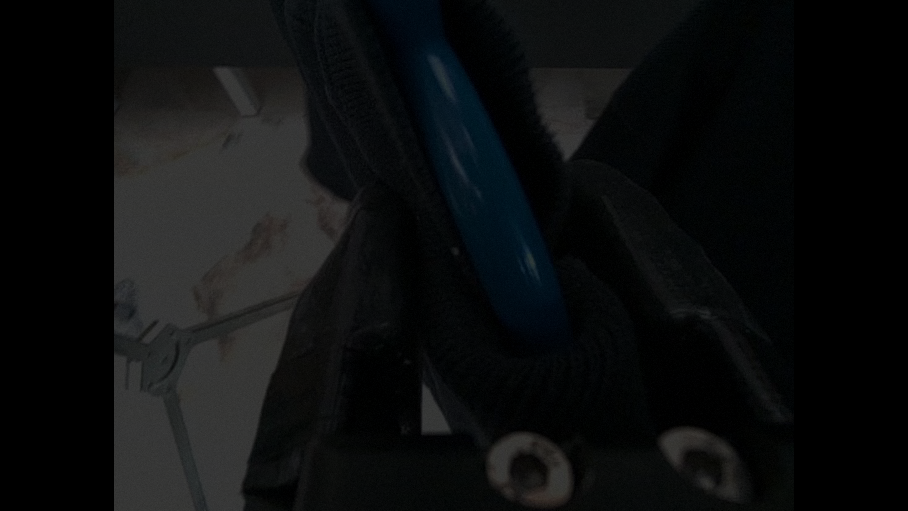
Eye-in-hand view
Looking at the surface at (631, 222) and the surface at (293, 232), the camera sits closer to the surface at (631, 222).
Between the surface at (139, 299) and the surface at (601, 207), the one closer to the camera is the surface at (601, 207).
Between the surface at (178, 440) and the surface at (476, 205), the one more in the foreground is the surface at (476, 205).
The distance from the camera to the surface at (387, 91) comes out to 6.3 cm.
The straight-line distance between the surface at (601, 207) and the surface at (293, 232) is 97.5 cm.
